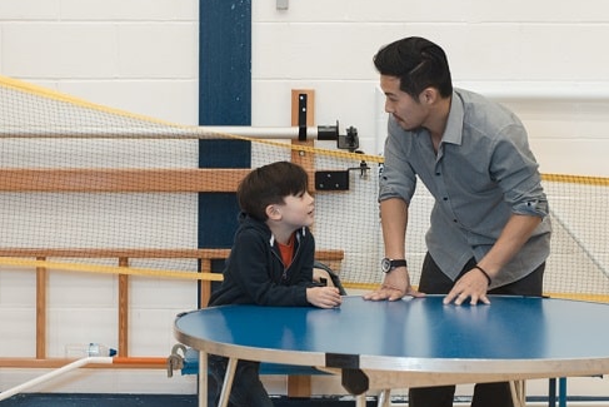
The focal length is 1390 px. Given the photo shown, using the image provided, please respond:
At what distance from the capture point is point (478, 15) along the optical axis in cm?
550

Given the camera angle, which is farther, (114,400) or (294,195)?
(114,400)

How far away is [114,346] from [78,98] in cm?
100

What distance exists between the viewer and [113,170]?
5.38 meters

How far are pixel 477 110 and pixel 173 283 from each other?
1.81m

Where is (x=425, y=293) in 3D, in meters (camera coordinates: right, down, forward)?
(0.38, 0.28, 4.44)

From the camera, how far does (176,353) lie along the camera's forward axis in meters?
3.60

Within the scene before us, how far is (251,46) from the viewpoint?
17.9 feet

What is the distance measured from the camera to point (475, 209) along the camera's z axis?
4.25m

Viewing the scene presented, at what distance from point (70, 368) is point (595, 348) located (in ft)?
8.77

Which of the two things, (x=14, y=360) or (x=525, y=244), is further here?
(x=14, y=360)

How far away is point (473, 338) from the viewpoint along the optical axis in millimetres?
3256

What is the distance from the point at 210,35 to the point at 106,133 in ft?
1.83

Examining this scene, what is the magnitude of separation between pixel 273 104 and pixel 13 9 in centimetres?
109

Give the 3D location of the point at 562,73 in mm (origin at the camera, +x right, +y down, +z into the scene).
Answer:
(1005, -510, 5536)

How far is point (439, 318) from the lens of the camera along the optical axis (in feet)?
11.9

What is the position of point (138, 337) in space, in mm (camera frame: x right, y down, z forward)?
(-662, 533, 5521)

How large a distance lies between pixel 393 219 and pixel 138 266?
4.88ft

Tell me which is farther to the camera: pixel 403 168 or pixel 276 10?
pixel 276 10

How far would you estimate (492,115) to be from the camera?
13.7 ft

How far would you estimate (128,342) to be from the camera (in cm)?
550
